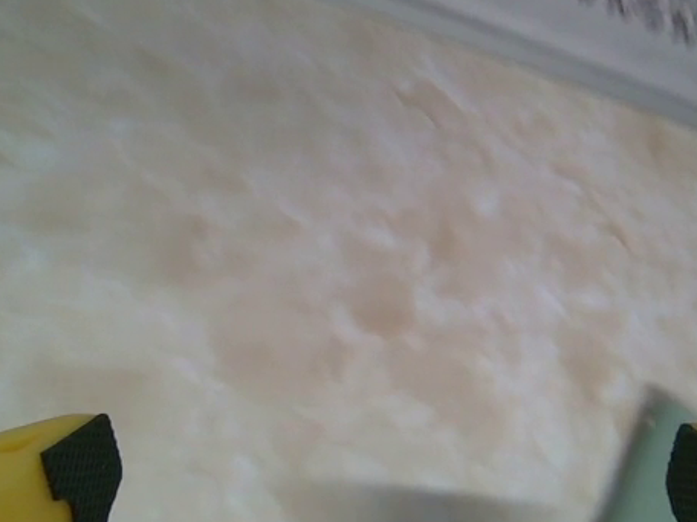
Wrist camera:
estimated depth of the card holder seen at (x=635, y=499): 341mm
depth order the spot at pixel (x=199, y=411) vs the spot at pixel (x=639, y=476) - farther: the spot at pixel (x=639, y=476)
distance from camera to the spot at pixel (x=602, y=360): 364mm
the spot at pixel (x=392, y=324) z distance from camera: 333mm
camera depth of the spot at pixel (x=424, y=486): 310mm
